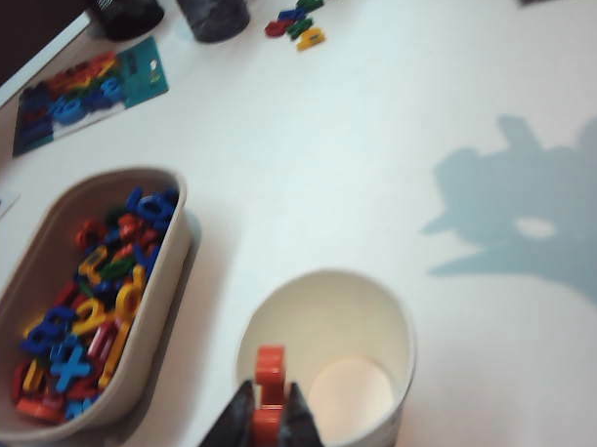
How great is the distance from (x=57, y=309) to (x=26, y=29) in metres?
0.429

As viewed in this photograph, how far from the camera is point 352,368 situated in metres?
0.248

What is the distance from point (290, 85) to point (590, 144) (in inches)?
10.20

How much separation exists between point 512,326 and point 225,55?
403 mm

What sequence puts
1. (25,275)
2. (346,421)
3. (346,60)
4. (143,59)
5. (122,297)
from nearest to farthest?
(346,421)
(122,297)
(25,275)
(346,60)
(143,59)

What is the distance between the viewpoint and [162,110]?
1.509 ft

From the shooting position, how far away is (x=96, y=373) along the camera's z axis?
0.276m

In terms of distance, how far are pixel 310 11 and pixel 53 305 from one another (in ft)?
1.309

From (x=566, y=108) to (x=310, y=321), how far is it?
0.859 feet

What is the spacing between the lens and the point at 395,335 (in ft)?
0.651

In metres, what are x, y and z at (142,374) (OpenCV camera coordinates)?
(-0.093, 0.090, 0.268)

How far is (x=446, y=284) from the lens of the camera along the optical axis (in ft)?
0.883

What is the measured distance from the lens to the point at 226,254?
32.8 centimetres

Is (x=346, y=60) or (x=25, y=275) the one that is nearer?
(x=25, y=275)

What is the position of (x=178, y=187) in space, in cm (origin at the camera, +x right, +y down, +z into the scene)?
(-8.5, -2.5, 31.8)

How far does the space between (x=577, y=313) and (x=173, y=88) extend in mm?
422

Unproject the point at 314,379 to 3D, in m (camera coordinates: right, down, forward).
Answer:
(0.009, 0.087, 0.248)

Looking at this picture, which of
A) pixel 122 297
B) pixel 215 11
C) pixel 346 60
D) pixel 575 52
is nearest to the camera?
pixel 122 297

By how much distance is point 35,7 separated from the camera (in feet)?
1.836

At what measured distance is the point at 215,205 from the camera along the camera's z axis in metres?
0.360

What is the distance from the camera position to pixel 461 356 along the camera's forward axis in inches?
9.52

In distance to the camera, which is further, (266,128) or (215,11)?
(215,11)

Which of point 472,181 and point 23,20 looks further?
point 23,20
